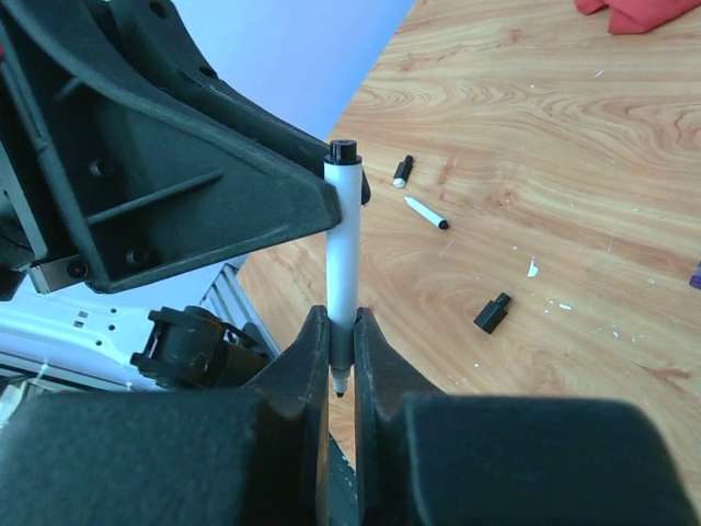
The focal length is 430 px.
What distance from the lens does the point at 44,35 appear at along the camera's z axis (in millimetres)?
114

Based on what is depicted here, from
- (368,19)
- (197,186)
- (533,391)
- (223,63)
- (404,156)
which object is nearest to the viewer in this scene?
(197,186)

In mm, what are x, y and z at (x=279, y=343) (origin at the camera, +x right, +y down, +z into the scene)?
(-86, 106, 544)

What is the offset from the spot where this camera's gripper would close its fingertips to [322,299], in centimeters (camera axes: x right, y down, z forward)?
(-2.4, 2.9, 37.1)

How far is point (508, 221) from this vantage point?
0.371 metres

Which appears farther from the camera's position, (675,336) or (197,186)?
(675,336)

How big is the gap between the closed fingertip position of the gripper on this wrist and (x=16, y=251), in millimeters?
147

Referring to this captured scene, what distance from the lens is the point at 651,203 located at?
11.44 inches

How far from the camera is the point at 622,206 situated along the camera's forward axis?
303 mm

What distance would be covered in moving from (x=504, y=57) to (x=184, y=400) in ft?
1.764

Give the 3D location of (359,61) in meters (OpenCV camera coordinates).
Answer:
(0.022, -0.354, 0.759)

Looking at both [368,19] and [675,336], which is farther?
[368,19]

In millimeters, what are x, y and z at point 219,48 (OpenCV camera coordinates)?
(-199, -329, 659)

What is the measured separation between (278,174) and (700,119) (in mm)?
328

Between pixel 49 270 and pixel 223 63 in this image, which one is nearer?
pixel 49 270

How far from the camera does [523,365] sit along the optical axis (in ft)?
0.999

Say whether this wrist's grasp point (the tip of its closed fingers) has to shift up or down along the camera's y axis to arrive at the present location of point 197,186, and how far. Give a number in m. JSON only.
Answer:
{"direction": "up", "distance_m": 0.040}

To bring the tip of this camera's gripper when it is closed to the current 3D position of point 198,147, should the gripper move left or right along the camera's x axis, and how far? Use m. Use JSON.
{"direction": "left", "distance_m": 0.034}

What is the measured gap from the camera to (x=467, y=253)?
0.389m

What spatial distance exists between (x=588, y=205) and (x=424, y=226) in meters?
0.161

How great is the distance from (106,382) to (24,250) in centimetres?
66.0

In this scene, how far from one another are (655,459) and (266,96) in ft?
2.482

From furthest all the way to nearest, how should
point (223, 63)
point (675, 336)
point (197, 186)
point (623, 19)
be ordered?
1. point (223, 63)
2. point (623, 19)
3. point (675, 336)
4. point (197, 186)

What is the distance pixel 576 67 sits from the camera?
39.3cm

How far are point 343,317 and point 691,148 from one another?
0.300m

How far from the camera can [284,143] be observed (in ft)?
0.421

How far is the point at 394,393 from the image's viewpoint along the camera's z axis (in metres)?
0.078
